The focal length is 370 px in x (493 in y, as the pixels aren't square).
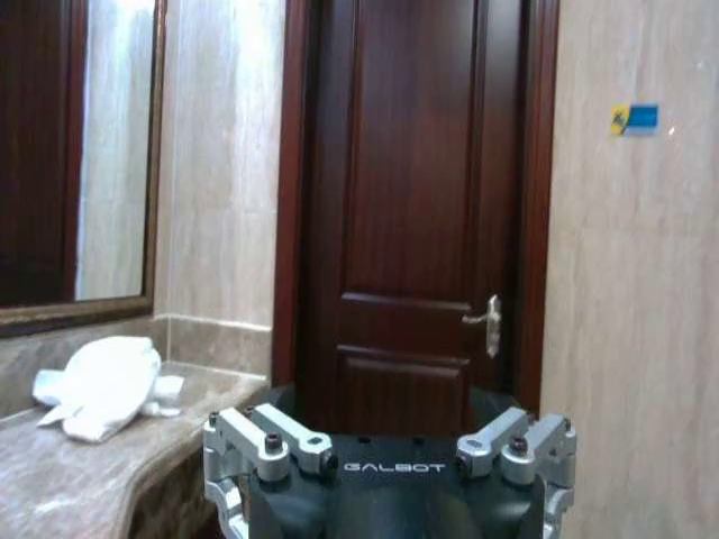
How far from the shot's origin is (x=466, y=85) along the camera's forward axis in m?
1.16

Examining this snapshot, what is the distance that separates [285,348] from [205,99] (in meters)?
0.68

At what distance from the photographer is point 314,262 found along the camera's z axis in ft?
4.06

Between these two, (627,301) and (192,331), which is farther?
(192,331)

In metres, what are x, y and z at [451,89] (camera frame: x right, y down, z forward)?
(0.275, -0.448, 1.170)

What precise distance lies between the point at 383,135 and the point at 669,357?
0.94 meters

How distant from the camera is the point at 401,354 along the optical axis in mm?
1196

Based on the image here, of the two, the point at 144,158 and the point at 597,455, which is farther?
the point at 144,158

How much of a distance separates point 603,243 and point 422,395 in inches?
24.44

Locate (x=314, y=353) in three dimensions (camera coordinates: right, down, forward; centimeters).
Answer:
(-17.3, 19.6, 124.0)

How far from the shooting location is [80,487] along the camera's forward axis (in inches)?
22.95

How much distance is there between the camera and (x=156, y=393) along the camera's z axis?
2.772ft

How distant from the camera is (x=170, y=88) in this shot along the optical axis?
1.22m

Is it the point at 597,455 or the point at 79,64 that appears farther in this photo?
the point at 79,64

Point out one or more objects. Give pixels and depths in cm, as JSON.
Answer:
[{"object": "door", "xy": [417, 212], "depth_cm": 118.7}, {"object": "blue wall sticker", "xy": [635, 119], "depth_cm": 101.0}]

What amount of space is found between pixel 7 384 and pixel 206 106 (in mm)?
773

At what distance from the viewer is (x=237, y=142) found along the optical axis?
1.19 m

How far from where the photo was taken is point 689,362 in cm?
97.6
